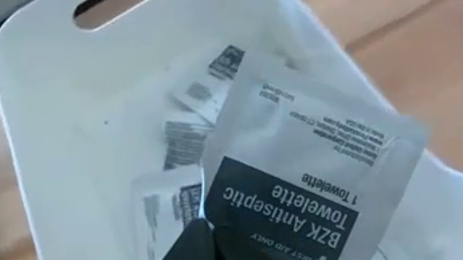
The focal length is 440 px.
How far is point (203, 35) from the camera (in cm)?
23.8
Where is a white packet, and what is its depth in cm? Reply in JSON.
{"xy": [312, 154], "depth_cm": 10.5}
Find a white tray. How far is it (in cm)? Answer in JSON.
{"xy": [82, 81], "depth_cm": 23.2}
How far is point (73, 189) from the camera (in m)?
0.204
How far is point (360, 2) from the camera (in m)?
0.241
